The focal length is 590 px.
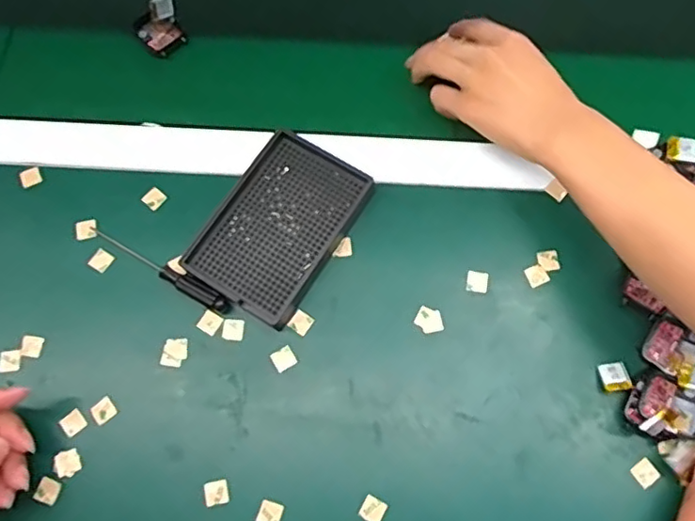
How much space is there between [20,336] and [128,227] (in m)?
0.114

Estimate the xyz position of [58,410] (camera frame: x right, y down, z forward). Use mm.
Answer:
(-211, 110, 443)

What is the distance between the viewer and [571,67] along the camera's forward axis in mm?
511

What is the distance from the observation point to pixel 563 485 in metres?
0.404

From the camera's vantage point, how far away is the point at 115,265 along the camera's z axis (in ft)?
1.555

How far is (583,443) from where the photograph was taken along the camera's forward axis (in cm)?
41.0

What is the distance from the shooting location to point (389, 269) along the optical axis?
1.507 feet

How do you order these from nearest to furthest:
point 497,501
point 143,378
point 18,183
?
point 497,501, point 143,378, point 18,183

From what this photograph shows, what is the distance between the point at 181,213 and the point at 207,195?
2.6 cm

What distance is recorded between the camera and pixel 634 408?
1.319 feet

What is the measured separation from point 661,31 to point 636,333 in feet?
1.533

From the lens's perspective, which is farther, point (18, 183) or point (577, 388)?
point (18, 183)

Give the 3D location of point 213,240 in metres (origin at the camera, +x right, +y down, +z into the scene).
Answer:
(-0.103, -0.015, 0.457)

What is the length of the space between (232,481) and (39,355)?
17.8 centimetres

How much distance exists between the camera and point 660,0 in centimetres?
68.6

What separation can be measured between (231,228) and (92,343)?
0.449 feet

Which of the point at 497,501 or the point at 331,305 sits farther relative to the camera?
the point at 331,305

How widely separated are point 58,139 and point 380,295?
0.999ft

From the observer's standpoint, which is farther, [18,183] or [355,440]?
[18,183]

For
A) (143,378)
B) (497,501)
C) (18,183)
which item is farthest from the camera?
(18,183)

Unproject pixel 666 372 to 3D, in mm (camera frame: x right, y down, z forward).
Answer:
(227, 80, 410)

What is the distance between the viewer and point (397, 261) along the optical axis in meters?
0.461

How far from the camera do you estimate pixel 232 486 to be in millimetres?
419
